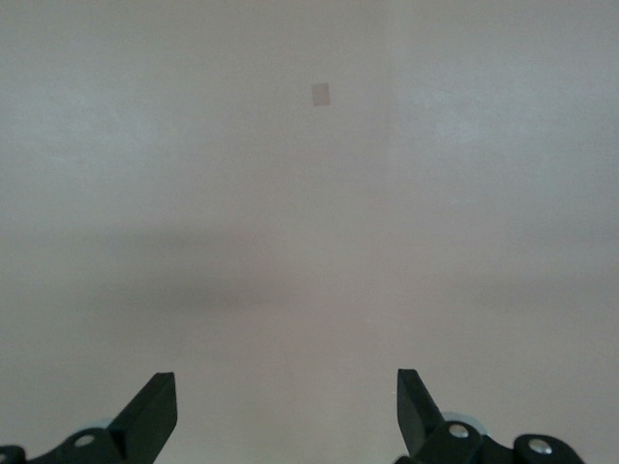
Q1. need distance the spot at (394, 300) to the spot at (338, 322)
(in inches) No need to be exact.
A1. 4 in.

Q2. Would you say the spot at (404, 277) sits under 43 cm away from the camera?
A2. No.

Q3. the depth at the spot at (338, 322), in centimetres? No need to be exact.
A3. 58 cm.

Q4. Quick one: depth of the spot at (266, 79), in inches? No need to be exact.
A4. 20 in.

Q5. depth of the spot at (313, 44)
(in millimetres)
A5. 508 mm.

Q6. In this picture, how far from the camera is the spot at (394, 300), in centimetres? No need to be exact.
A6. 57 cm.

